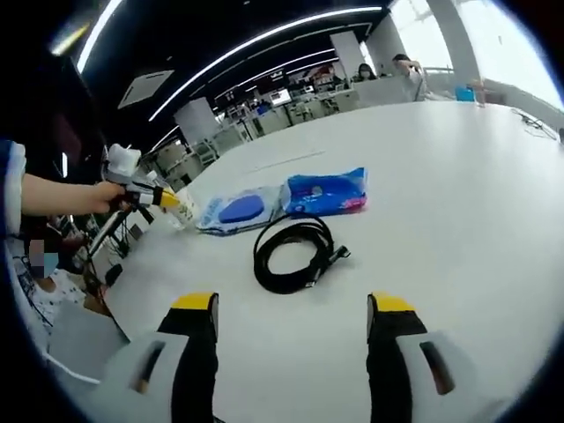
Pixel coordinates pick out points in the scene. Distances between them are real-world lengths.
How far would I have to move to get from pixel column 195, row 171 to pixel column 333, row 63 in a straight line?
15.7 feet

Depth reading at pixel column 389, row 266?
0.5 feet

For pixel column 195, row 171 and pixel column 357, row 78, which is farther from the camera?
pixel column 195, row 171

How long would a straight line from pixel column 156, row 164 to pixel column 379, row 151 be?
19.3 feet

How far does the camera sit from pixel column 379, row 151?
1.2 feet

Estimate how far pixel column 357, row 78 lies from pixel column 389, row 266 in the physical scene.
11.8 feet

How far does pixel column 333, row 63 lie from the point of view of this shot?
12.8 feet

